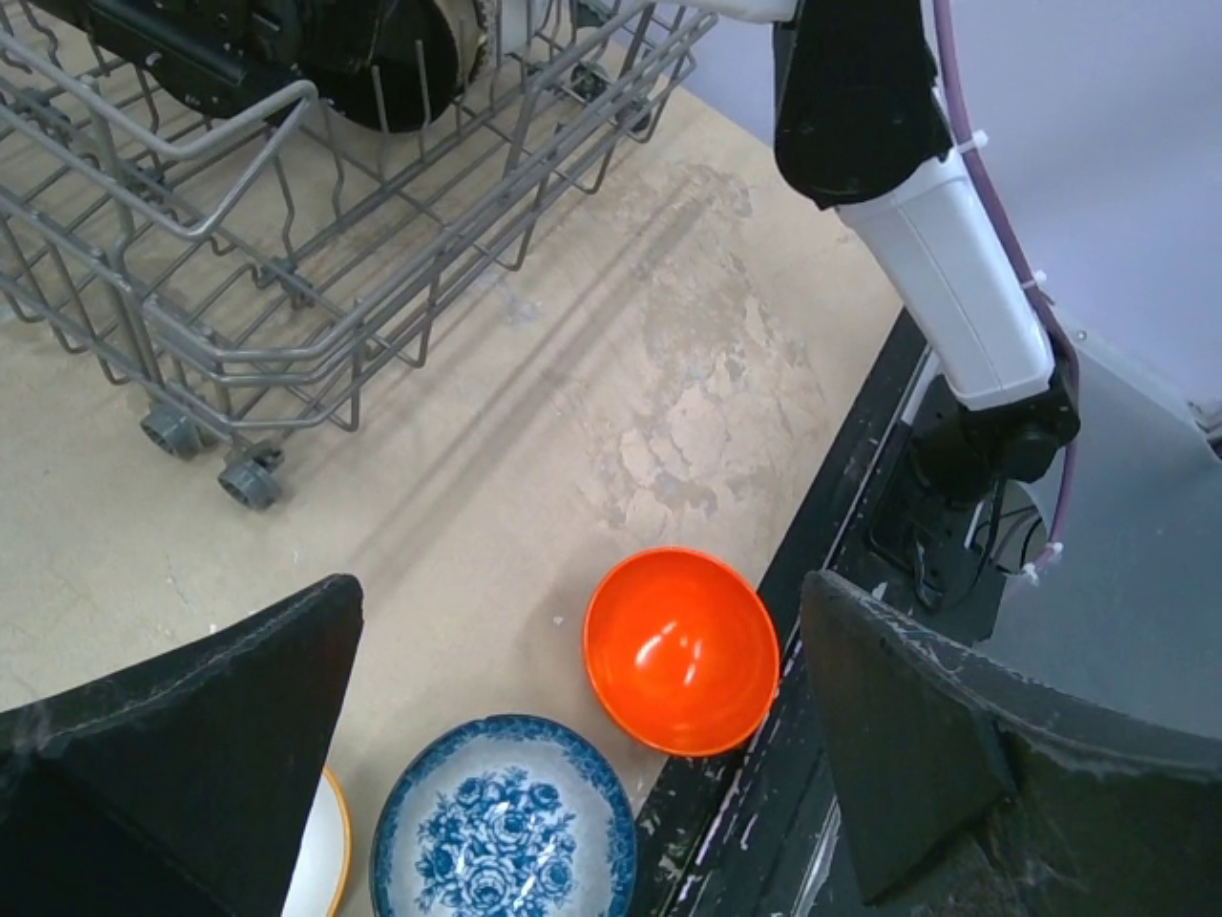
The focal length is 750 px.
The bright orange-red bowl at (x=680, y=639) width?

around 10.9cm

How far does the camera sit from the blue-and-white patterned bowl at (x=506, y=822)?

around 37.6cm

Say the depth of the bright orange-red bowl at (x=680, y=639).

around 43.5cm

